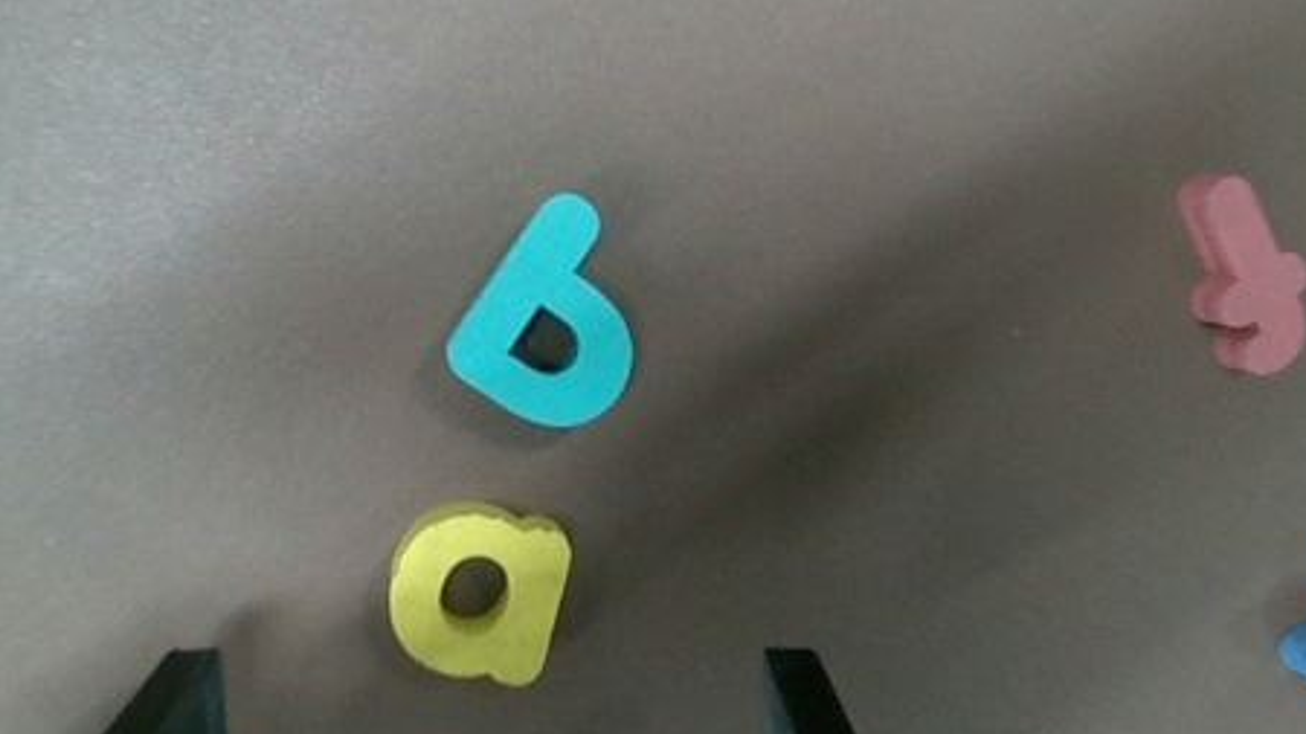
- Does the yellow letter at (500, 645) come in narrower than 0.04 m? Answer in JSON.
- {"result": true}
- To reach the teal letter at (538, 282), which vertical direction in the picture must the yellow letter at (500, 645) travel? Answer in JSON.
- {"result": "up"}
